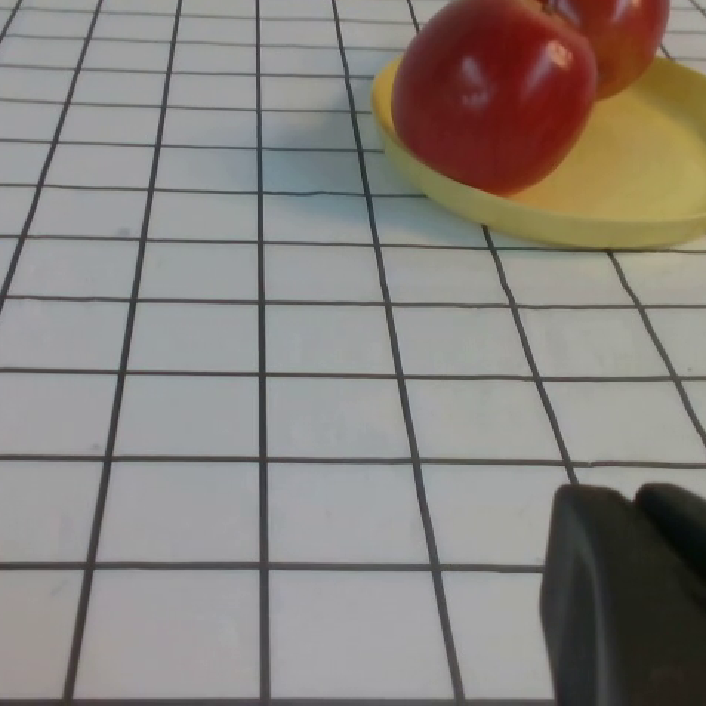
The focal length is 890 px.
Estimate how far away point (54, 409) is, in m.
0.30
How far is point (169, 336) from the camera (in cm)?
32.7
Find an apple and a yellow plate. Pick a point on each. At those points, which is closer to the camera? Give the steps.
Apple: pixel (496, 77), depth ~ 33.7 cm
Yellow plate: pixel (663, 165), depth ~ 41.3 cm
Depths: 33.7 < 41.3
Answer: apple
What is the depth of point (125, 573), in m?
0.25
